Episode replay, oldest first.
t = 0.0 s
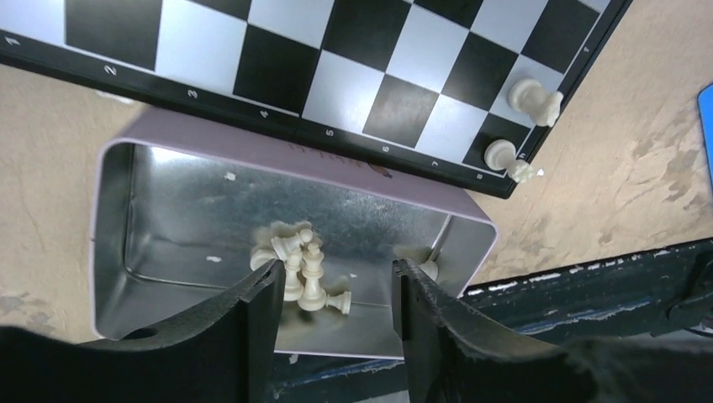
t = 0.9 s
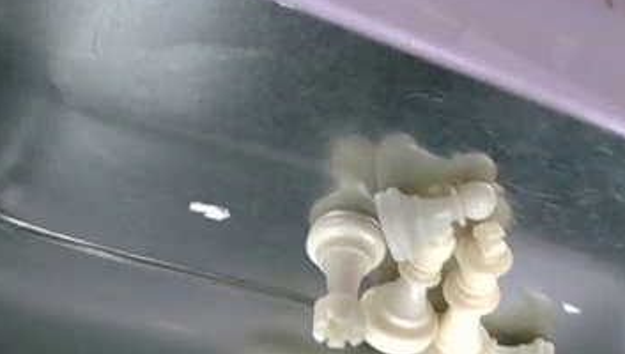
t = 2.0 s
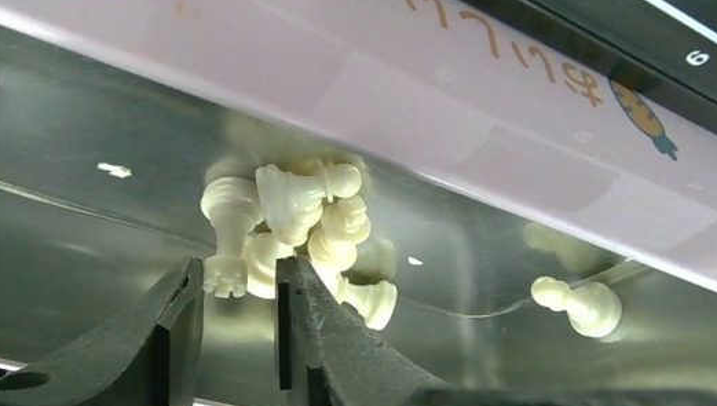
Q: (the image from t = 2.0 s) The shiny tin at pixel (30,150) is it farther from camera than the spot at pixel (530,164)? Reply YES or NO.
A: YES
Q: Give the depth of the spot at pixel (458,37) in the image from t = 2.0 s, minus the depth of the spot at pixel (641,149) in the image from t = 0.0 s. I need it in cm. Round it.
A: -17cm
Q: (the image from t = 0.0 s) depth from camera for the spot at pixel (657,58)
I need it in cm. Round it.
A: 22cm
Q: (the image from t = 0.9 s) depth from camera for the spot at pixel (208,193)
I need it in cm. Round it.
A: 17cm
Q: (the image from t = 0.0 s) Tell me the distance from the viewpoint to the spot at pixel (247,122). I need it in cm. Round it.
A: 17cm
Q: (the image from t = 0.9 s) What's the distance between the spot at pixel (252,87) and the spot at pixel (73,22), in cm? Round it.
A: 3cm
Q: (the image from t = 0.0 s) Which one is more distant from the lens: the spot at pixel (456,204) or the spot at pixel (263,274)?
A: The spot at pixel (456,204)
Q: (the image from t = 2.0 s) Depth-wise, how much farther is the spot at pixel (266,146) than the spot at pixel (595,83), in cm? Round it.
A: 4cm
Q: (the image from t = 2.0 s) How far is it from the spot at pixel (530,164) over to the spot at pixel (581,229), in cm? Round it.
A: 1cm
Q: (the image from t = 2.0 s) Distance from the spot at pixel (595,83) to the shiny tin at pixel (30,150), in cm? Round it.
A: 13cm
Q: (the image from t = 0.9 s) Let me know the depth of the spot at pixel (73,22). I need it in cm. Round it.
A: 14cm
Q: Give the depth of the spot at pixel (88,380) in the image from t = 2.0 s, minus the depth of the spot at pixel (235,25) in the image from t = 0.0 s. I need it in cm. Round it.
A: -8cm
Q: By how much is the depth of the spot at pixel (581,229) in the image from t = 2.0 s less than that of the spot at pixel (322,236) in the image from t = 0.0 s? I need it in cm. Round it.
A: 15cm
